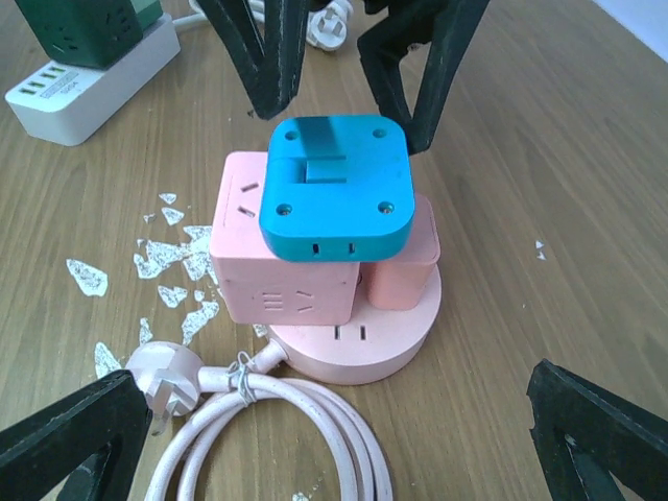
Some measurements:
Estimate from the photo: is the small pink block at x=395, y=281 more than 5 cm from the gripper's fingertips in a straight line? Yes or no?
=> yes
In screen terms, is the socket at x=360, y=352 up or down from the white power strip?
=> down
Taking the small pink block at x=395, y=281 as reference, does the white power strip lie to the right or left of it in the picture?
=> left
Across the image, toward the white power strip, which way does the socket need to go? Left or right?
=> left
relative to the camera, is the socket farther or closer than the white power strip?
=> closer
